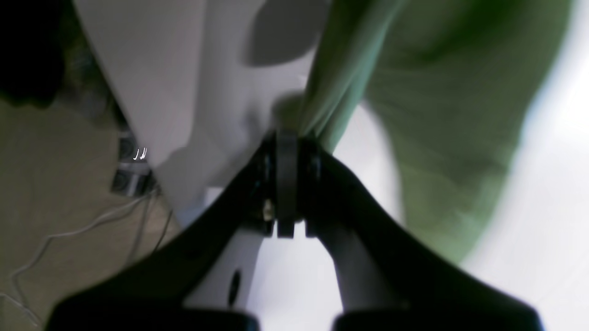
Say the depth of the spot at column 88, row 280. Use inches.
36.7 inches.

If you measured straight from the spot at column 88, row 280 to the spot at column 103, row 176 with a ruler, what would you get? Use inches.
15.4 inches.

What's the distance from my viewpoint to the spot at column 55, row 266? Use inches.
36.1 inches.

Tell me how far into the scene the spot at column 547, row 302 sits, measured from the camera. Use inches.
14.4 inches.

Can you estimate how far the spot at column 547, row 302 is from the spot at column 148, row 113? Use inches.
24.2 inches.

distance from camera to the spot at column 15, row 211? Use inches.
35.3 inches.

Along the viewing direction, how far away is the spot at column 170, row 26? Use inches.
12.3 inches.

